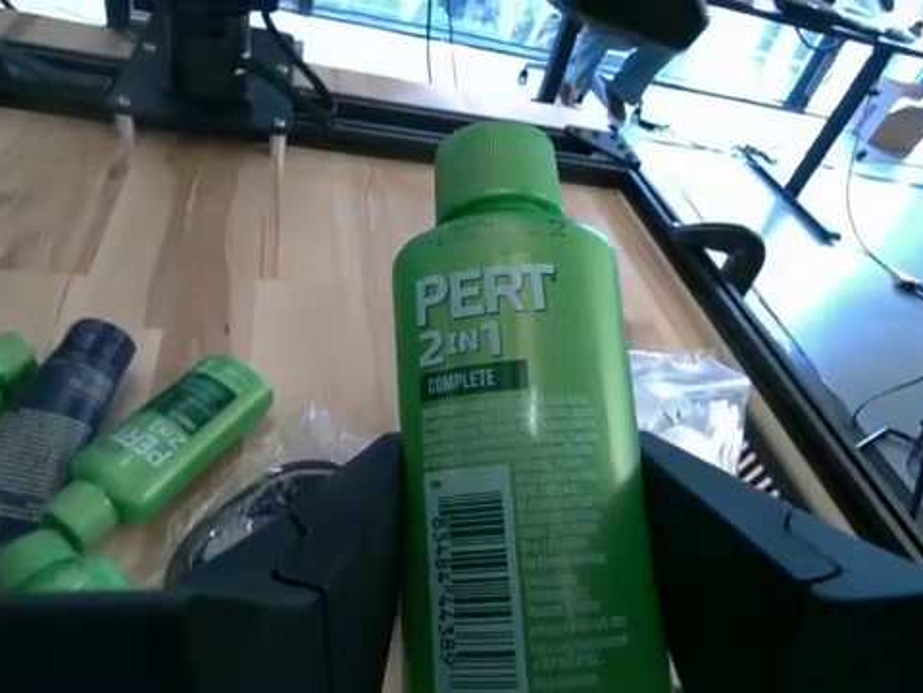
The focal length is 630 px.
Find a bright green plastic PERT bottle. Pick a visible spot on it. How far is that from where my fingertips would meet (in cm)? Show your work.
Where the fingertips would meet: pixel (526, 453), depth ≈ 10.9 cm
Bright green plastic PERT bottle: pixel (527, 593), depth ≈ 8.1 cm
Ahead = object depth − fingertip depth = 8.1 − 10.9 = -2.8 cm
Right of the fingertips ≈ -0.2 cm
Down from the fingertips ≈ 1.4 cm
Total distance = √(ahead² + right² + down²) = √((-2.8)² + (-0.2)² + 1.4²) = 3.1 cm
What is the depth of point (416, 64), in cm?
295.2
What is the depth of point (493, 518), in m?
0.09
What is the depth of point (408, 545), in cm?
9.0
